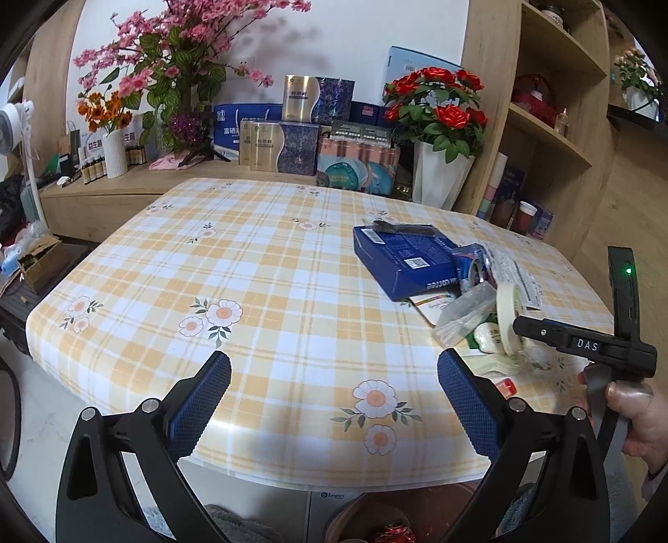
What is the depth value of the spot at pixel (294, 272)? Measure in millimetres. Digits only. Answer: 324
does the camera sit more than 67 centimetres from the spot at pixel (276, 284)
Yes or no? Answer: No.
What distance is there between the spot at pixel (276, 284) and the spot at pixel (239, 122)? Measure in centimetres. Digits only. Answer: 76.2
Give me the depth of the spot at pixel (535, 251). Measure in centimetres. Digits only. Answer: 55.6
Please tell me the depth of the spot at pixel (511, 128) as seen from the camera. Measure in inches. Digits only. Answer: 27.6
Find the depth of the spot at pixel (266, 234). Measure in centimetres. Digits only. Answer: 39.0
